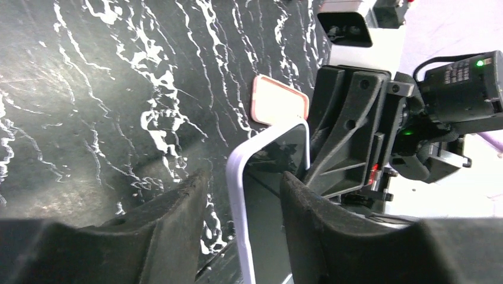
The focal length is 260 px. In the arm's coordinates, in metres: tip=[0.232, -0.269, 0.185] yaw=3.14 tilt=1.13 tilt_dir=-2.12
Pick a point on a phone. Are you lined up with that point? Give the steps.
Phone: at (273, 154)
Where the gripper would land if it went straight down: (242, 174)
Gap right in the picture ~ 0.024 m
Gap up in the picture ~ 0.011 m
Picture right, in the arm's axes = (cos(yaw), sin(yaw)) = (cos(3.14), sin(3.14)) = (-1.000, 0.002)
Picture up, in the arm's axes = (-sin(yaw), cos(yaw)) = (-0.002, -1.000)
Move = gap right * picture right + gap up * picture up = 0.024 * (-1.000, 0.002) + 0.011 * (-0.002, -1.000) = (-0.024, -0.011) m
New position = tip + move = (0.232, -0.269) + (-0.024, -0.011) = (0.208, -0.280) m
Length of the move = sqrt((-0.024)**2 + (-0.011)**2) = 0.026 m
Lined up (within 0.02 m)? 0.026 >= 0.02, so no
